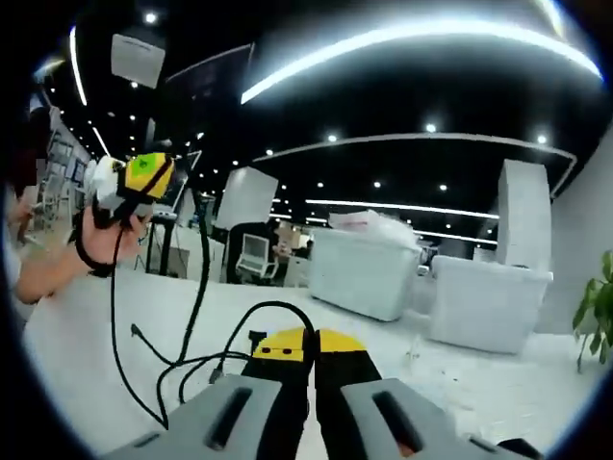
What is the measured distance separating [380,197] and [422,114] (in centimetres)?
292.0

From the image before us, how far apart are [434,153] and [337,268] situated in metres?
3.276

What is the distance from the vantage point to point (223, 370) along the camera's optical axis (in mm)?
214

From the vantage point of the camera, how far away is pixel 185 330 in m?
0.280

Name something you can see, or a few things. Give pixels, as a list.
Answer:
- cable (200, 290)
- table (86, 364)

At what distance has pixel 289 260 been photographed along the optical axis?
3.337 metres

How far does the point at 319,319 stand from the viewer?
549mm

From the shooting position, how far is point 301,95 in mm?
2484

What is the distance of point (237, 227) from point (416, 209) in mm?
4296

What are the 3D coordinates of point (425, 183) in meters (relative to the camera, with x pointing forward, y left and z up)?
(3.779, -2.569, 1.021)

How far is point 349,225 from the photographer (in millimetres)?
776

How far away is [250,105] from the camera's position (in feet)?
9.393

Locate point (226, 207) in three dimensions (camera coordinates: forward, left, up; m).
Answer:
(4.881, 2.036, 0.574)

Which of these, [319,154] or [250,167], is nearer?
[319,154]

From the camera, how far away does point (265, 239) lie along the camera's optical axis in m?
3.109

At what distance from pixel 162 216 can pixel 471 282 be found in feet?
3.104

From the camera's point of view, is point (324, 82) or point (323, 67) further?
point (324, 82)

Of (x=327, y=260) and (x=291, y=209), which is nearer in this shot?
(x=327, y=260)
